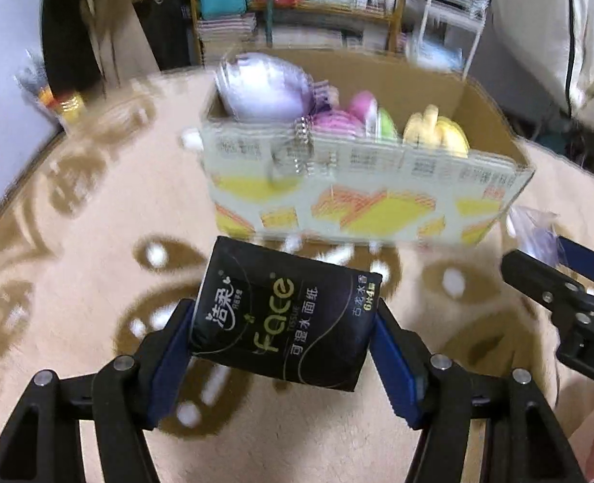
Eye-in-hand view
How much distance separates the camera from the point at column 202, row 242 (mm)? Digits only.
245
Give me the range from the camera to the point at column 308, row 244. (Unit: mm) Digits only.
259
distance from camera to the point at column 88, row 164 (mm)? Digits only.
301
The point at column 170, row 164 is less than 400 mm from camera, true? True or false?
true
Of the point at column 163, row 245 and the point at column 101, row 169, which has the smaller depth?
point at column 163, row 245
Estimate depth: the point at column 442, row 250. (Unit: mm) Digits only.
264
Measure the point at column 202, row 242 to the point at column 101, row 169, straight line. (Unit: mm) Digits only.
186
Next, the distance between the point at column 170, row 164 and the point at column 163, row 245. (Unit: mm) Digits only.
105
